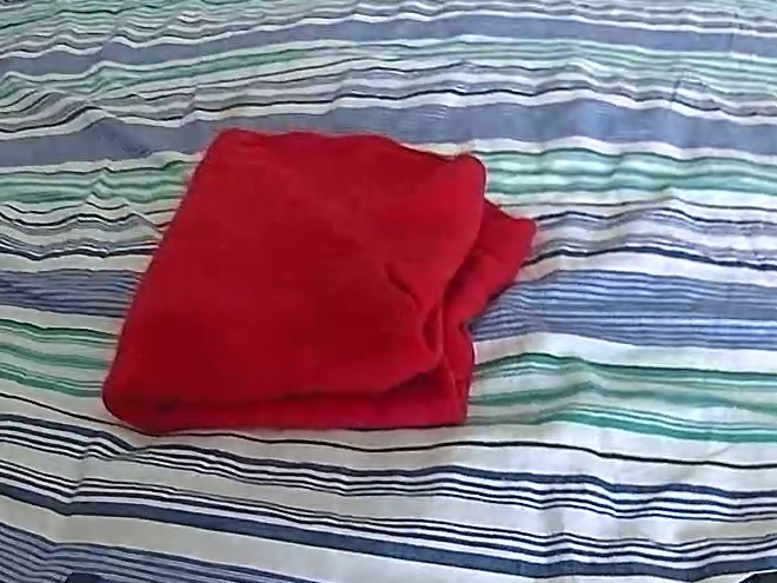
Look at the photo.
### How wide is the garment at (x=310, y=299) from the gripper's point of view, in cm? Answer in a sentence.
The physical width of the garment at (x=310, y=299) comes out to 19.6 cm.

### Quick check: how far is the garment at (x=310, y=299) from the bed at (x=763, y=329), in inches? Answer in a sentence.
The distance separating the garment at (x=310, y=299) and the bed at (x=763, y=329) is roughly 9.4 in.

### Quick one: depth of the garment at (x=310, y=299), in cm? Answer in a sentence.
The distance from the camera to the garment at (x=310, y=299) is 35.2 cm.

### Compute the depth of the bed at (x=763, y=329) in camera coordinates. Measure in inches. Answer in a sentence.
From the lens, the bed at (x=763, y=329) is about 14.1 in away.

